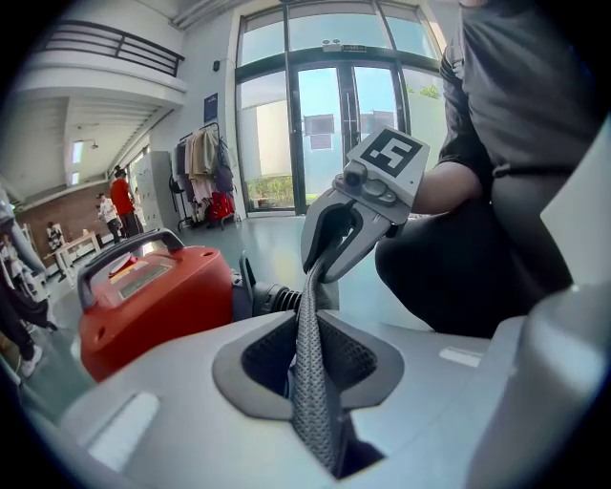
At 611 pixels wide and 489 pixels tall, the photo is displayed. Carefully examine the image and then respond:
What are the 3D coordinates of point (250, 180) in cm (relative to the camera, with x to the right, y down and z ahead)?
(-75.5, -83.1, 183.1)

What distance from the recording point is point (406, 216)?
0.130m

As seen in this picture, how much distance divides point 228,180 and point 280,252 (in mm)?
1060

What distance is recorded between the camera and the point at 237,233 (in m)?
1.387

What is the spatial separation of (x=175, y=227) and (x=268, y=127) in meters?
1.963

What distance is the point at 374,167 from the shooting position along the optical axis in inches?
5.15

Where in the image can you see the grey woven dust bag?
[308, 314]

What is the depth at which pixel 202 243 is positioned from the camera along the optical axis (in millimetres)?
1216

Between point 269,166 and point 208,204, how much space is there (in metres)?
0.900

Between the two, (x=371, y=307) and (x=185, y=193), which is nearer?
(x=371, y=307)

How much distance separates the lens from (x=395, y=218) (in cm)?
13.4

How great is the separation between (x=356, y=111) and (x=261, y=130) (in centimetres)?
118.2

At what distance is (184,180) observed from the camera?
1.328 metres

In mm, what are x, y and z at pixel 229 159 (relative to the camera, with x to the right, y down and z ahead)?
(-813, -884, 1319)

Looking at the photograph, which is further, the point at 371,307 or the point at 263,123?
the point at 263,123

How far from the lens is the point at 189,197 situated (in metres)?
1.438

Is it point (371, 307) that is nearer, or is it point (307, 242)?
point (307, 242)

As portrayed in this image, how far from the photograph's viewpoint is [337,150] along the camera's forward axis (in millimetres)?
1489
